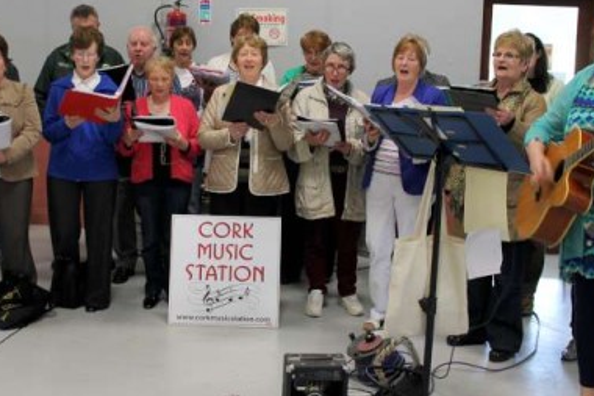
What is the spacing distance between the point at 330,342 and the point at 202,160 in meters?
1.80

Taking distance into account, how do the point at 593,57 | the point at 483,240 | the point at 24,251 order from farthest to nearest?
the point at 593,57 > the point at 24,251 > the point at 483,240

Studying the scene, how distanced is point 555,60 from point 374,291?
322cm

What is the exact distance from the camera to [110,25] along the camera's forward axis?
6.42 meters

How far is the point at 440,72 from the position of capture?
6.27 meters

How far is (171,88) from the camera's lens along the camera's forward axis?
14.6ft

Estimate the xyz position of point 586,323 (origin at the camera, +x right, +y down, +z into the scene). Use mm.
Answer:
(1115, 479, 3075)

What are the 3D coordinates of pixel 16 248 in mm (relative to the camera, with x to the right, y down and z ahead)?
(-1578, 282, 4301)

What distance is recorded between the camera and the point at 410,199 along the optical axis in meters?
4.01

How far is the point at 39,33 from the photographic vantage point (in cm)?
650

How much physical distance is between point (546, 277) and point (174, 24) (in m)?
3.45

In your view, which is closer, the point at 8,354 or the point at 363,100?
the point at 8,354

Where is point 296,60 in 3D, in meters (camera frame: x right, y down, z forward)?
(-0.01, -1.13, 6.33)

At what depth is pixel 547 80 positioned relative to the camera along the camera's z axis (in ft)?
13.9

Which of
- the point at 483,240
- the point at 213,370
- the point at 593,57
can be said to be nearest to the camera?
the point at 483,240

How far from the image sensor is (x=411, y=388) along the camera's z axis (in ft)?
10.6

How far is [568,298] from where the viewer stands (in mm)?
5150

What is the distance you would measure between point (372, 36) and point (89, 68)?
9.08 feet

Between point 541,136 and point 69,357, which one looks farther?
point 69,357

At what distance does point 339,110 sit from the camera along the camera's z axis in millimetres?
4393

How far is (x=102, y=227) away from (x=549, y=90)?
262cm

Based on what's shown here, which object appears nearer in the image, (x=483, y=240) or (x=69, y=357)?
(x=483, y=240)

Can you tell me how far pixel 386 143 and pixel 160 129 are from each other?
3.83ft
